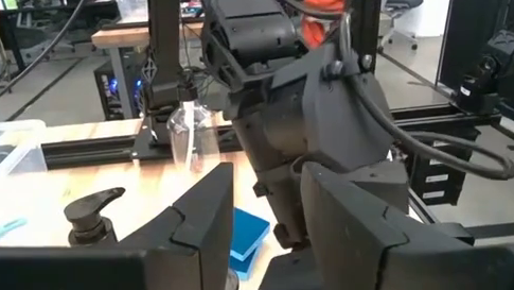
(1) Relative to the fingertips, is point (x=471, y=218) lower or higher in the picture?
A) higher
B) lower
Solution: B)
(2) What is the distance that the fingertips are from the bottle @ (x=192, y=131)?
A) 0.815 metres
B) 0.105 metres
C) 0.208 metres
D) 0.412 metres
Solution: D)
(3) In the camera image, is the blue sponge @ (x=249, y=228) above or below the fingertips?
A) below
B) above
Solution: A)
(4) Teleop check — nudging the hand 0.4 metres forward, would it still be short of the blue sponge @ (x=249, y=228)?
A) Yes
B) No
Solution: B)
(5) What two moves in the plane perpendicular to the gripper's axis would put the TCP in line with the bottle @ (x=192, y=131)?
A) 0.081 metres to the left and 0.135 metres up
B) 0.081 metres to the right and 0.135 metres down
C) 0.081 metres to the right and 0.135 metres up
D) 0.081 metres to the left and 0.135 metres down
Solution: D)
